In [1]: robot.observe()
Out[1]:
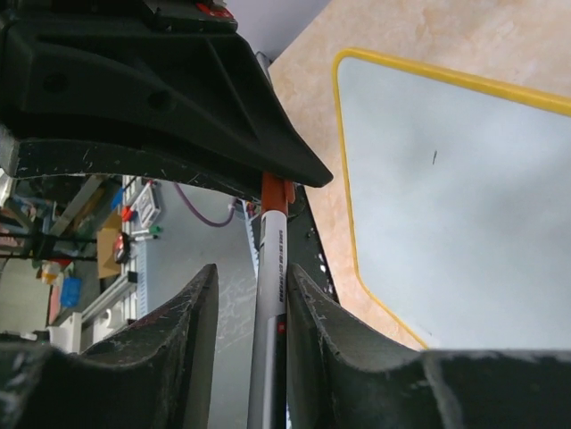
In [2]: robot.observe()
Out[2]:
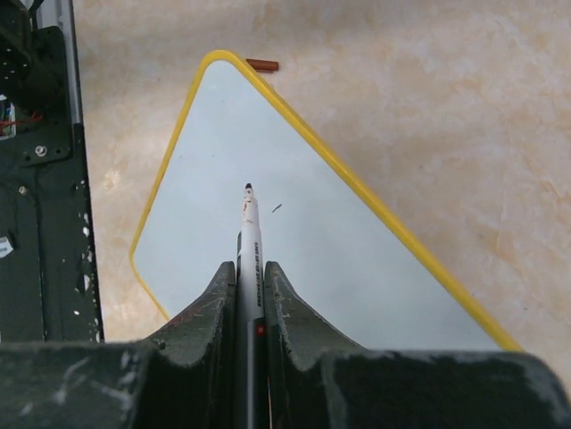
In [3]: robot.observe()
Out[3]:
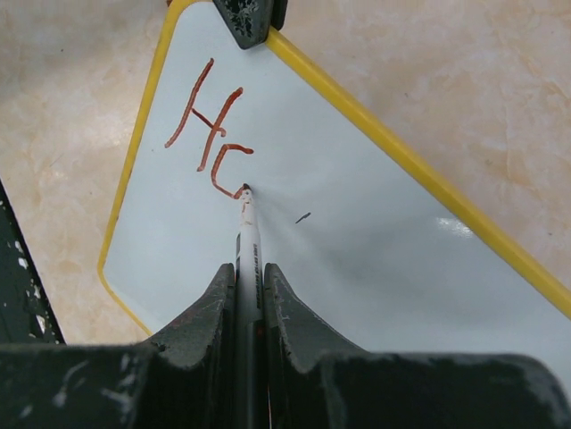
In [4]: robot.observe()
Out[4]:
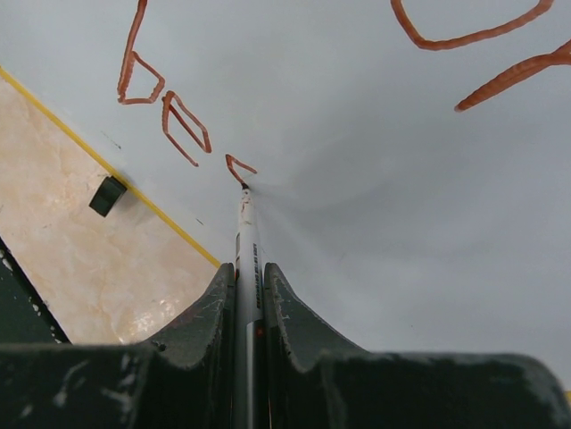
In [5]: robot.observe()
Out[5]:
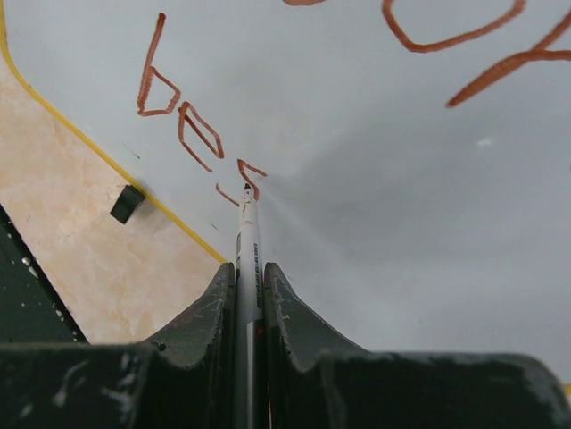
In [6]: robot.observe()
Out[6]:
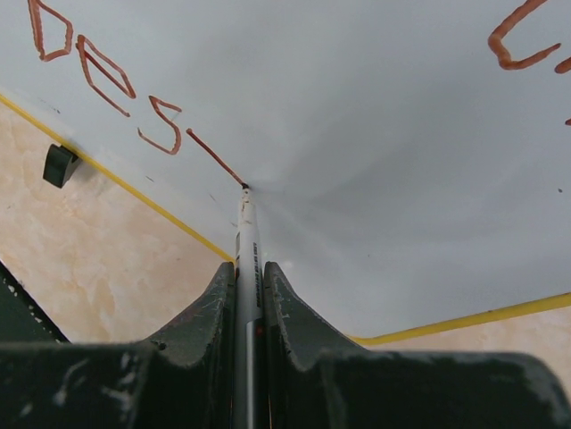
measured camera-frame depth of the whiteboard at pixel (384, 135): 5.4 in
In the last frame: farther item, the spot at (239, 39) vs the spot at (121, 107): the spot at (121, 107)
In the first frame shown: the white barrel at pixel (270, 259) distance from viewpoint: 5.3 in
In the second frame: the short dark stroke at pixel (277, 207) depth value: 10.0 in
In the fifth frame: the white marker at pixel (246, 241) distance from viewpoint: 5.8 in
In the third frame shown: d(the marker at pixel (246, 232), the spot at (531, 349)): 4.6 in
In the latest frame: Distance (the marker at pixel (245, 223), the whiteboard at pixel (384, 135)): 2.5 in
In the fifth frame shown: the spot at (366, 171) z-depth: 6.4 in
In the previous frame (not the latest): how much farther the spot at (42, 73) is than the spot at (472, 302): 1.7 in
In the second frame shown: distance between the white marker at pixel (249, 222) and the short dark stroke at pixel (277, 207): 3.8 in
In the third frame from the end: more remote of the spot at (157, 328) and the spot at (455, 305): the spot at (157, 328)
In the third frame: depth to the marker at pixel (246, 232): 6.0 in
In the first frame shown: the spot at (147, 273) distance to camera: 34.4 in
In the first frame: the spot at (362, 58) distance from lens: 10.5 in
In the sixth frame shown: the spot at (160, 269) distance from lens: 10.9 in
